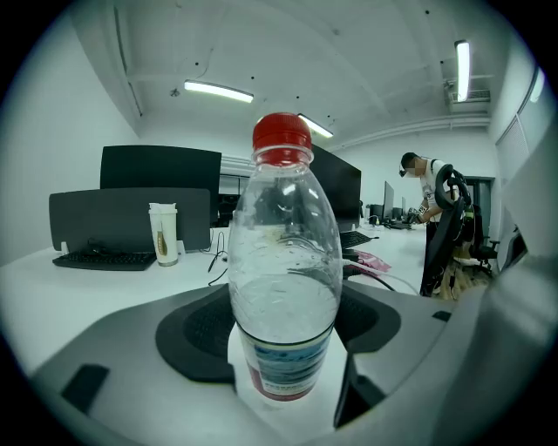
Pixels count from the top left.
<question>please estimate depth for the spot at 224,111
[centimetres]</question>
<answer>approximately 245.5 centimetres</answer>
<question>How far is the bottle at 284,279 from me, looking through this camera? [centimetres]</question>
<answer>approximately 5.1 centimetres</answer>
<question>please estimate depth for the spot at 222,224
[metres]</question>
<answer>approximately 2.593 metres</answer>
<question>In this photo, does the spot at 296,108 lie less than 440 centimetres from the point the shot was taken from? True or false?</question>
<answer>true</answer>
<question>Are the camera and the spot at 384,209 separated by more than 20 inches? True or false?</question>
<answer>true</answer>
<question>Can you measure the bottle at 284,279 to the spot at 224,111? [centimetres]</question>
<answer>approximately 378.1 centimetres</answer>
